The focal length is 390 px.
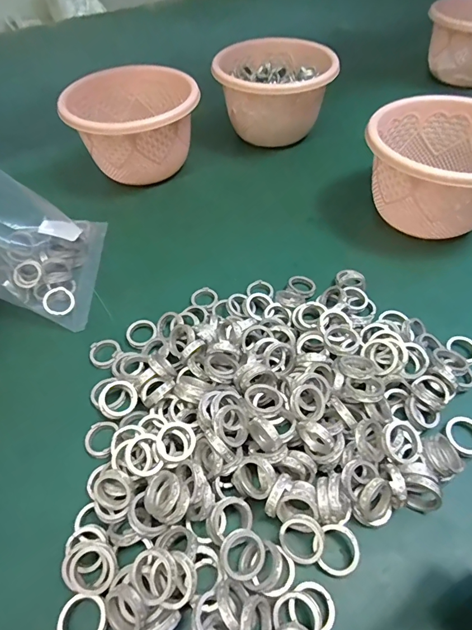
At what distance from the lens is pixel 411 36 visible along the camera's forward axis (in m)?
0.709

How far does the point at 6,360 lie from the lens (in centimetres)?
31.9

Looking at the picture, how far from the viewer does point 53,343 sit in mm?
328

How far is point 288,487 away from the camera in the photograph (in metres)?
0.225

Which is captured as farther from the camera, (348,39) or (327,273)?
(348,39)

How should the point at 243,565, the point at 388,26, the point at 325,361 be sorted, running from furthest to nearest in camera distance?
the point at 388,26 > the point at 325,361 > the point at 243,565

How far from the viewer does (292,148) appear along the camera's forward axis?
502 millimetres

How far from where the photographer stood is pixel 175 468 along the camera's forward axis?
0.791 feet

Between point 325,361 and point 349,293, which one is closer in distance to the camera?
point 325,361

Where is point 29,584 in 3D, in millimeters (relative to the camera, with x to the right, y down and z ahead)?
(-119, 156, 227)

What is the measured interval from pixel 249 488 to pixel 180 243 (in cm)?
25.1

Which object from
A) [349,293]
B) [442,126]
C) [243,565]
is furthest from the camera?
[442,126]

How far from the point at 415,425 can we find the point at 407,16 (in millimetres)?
856

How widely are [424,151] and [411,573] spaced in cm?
39.4

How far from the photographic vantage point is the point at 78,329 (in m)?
0.337

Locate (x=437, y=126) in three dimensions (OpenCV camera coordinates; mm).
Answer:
(209, -196, 407)

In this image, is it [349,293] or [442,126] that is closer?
[349,293]

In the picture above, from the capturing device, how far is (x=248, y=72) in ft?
1.619

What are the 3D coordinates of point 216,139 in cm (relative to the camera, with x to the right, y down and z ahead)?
(-2.6, -23.7, 52.9)

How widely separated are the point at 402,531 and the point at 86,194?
1.487 feet

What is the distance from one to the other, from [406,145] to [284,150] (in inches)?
5.87

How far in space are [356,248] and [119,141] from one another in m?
0.265

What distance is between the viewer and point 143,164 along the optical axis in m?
0.433
